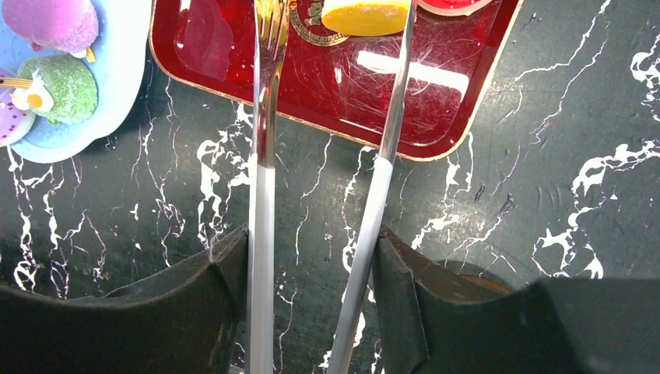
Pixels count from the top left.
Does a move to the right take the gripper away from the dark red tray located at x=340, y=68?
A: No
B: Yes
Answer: A
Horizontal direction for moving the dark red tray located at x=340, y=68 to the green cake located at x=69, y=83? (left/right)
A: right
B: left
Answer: B
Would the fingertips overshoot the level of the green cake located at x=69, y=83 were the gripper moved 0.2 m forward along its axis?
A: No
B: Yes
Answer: B
